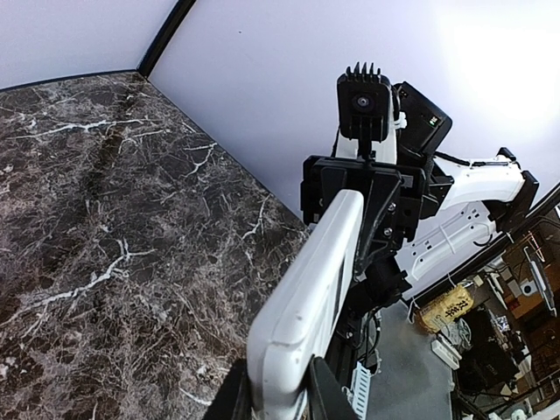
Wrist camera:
1. What's the distance from my viewpoint to point (12, 215)?
[A] 0.145 meters
[B] 0.264 meters
[C] 0.044 meters
[D] 0.080 meters
B
2. Answer this for the image: point (222, 351) closer to the camera than point (108, 338)?
[A] No
[B] Yes
A
3. Can you tell how much farther the camera is from point (453, 148) than from point (364, 258)?
[A] 1.630 meters
[B] 0.822 meters
[C] 3.234 meters
[D] 0.414 meters
D
4. Let me know the depth of point (157, 121).
[A] 0.587 meters
[B] 1.190 meters
A
5. What is the depth value of point (424, 213)?
[A] 0.308 meters
[B] 0.193 meters
[C] 0.121 meters
[D] 0.493 meters
A
